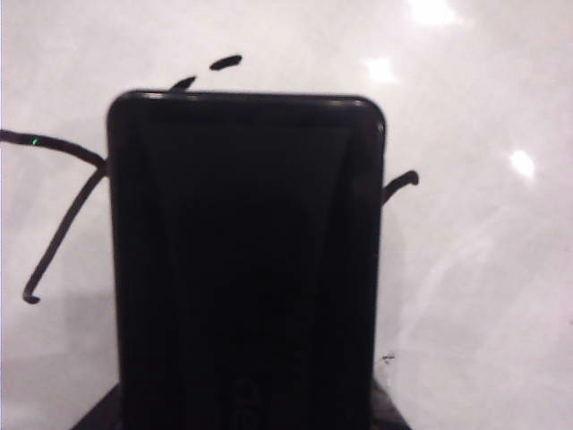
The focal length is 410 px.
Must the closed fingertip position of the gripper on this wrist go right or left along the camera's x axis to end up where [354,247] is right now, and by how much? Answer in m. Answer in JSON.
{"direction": "right", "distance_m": 0.020}

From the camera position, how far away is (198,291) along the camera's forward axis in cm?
7.0

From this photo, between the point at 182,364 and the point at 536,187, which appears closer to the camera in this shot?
the point at 182,364

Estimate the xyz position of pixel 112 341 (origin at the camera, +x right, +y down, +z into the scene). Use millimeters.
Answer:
(-49, 35, 113)

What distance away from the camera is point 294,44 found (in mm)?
102

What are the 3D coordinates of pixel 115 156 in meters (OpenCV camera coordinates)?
(-0.029, -0.009, 0.066)

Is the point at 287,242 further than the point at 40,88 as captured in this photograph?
No

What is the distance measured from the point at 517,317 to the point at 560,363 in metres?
0.016

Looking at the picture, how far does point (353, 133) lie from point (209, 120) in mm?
24

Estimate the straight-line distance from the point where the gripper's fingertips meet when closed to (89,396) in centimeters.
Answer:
5.3

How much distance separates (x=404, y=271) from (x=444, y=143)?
34 mm

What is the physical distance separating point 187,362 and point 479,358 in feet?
0.248

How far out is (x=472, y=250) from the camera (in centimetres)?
10.3

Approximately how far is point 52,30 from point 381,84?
86 millimetres

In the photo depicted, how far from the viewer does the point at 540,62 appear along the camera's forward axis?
9.8 cm

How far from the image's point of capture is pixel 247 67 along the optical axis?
10.3cm

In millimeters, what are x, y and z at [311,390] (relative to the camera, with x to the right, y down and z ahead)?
(3, 32, 73)

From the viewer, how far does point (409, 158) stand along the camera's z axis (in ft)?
0.336

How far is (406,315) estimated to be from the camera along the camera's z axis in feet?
0.348

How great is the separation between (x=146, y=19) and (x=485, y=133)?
0.294 ft

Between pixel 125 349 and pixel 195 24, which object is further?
pixel 195 24

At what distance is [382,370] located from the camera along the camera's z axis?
0.352ft

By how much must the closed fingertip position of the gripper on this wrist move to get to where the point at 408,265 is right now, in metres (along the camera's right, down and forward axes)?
(0.039, -0.024, 0.009)

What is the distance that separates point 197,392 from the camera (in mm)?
73
